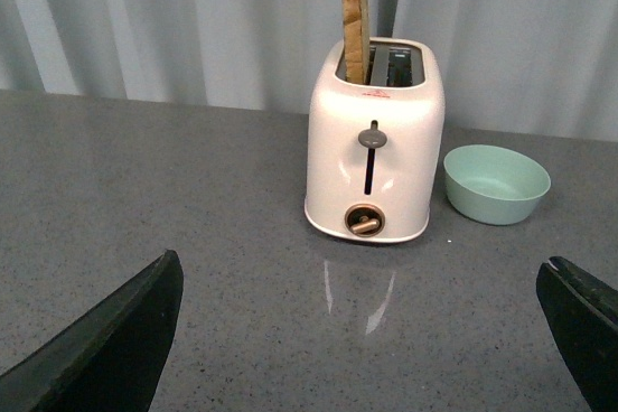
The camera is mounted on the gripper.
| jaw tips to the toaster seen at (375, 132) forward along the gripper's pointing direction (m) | 0.262 |
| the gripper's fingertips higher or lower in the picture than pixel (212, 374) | higher |
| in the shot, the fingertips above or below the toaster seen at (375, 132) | below |
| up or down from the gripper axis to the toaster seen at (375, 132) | down |
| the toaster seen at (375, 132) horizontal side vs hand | right |
